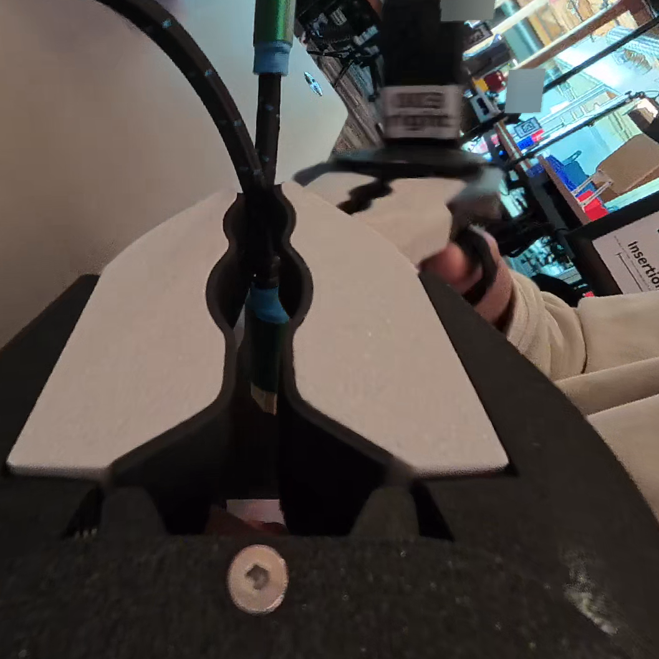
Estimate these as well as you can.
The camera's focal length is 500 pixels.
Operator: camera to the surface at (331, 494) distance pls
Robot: About 3 inches from the camera.
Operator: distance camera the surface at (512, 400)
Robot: The surface at (512, 400) sits about 3 inches away.
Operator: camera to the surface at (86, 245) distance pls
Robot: Roughly 8 inches.
